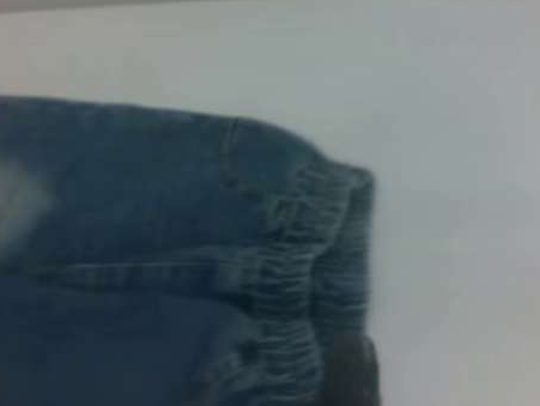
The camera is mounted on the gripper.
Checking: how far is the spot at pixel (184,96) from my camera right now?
66.3 cm.
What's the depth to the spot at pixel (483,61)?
63.0 cm.
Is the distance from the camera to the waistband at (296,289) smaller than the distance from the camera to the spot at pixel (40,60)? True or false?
True.
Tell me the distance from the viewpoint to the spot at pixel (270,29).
69.9 cm.
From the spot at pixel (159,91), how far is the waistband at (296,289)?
26.8 cm.
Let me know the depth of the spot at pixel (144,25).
73.0 cm.
